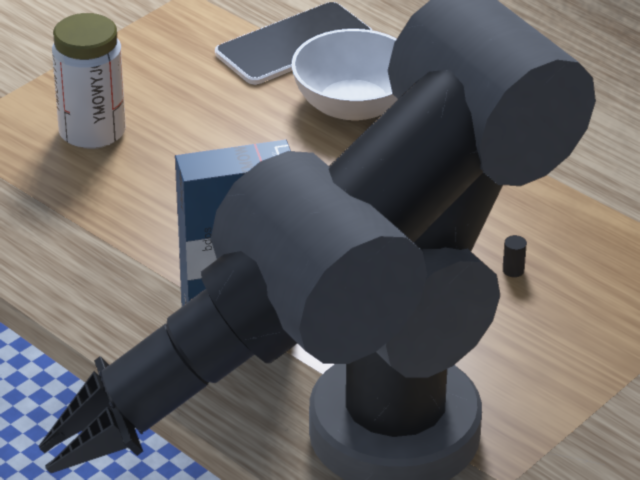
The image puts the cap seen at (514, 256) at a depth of 1.90 meters.
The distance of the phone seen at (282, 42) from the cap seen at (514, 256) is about 0.40 meters.
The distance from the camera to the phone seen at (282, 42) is 2.17 meters.
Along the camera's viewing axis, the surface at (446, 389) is 1.75 meters out.
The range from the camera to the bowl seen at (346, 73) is 2.13 meters.
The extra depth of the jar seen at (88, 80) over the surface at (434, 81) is 0.43 meters.
